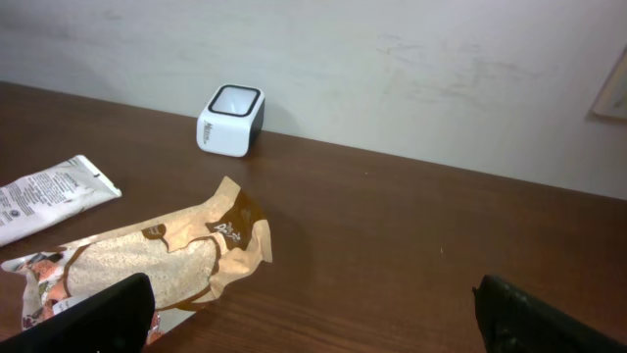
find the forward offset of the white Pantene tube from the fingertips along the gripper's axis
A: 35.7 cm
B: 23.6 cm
B
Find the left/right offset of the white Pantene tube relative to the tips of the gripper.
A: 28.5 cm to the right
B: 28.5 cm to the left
B
